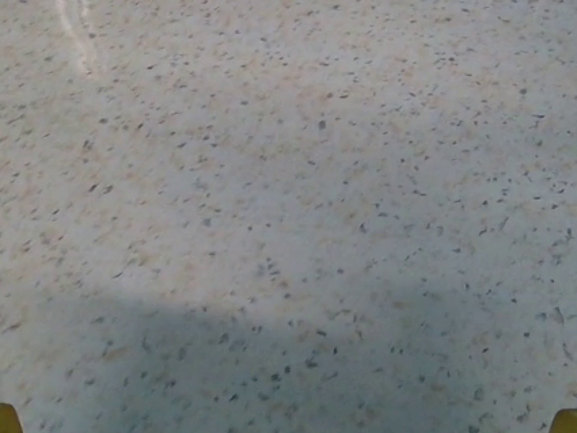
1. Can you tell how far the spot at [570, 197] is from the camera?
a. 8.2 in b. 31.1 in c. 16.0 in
a.
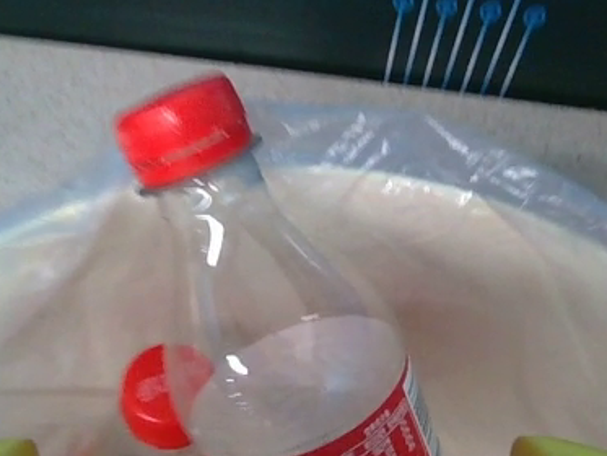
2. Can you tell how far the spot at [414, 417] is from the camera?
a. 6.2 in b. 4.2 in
a.
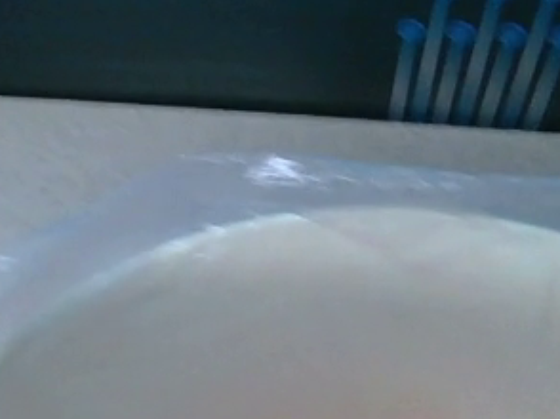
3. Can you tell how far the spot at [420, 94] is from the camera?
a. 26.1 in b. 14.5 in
a.
